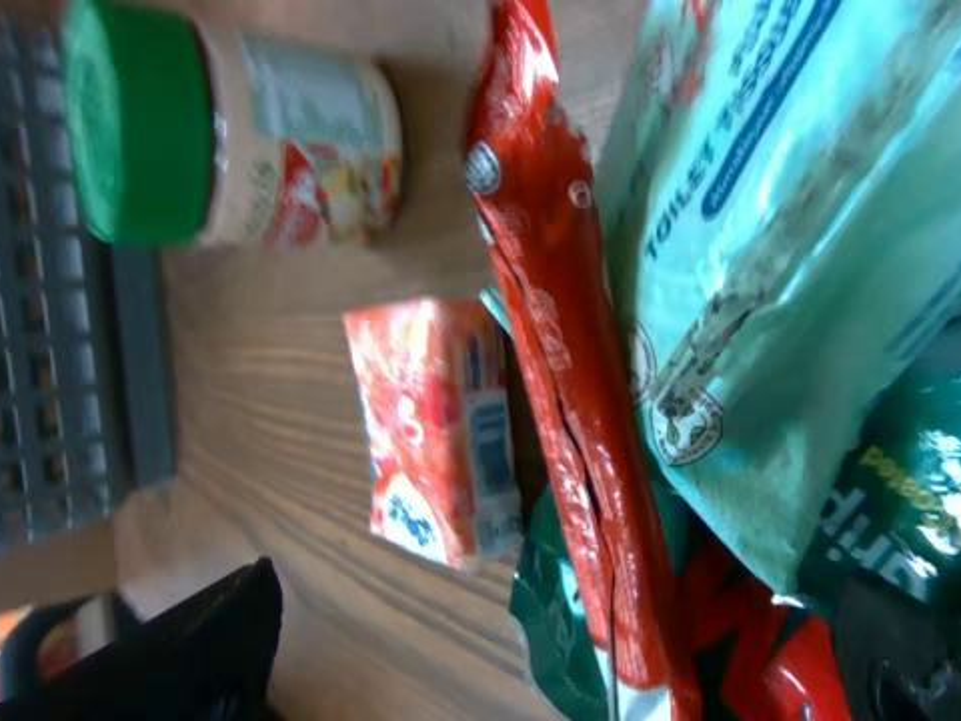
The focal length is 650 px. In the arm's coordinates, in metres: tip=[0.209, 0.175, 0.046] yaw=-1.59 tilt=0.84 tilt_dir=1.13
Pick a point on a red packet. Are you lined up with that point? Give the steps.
Red packet: at (427, 347)
Spot straight below the gripper: (652, 551)
Error right in the image ≈ -0.083 m
Error up in the image ≈ 0.027 m
Image right, in the arm's axes = (cos(yaw), sin(yaw)) = (cos(-1.59), sin(-1.59)) = (-0.019, -1.000)
Image up, in the arm's axes = (-sin(yaw), cos(yaw)) = (1.000, -0.019)
Move = error right · image right + error up · image up = -0.083 · (-0.019, -1.000) + 0.027 · (1.000, -0.019) = (0.029, 0.082) m
Goal = tip + move = (0.209, 0.175) + (0.029, 0.082) = (0.238, 0.257) m
Distance to move = √(0.029² + 0.082²) = 0.087 m
Lined up (within 0.02 m)? 0.087 ≥ 0.02, so no
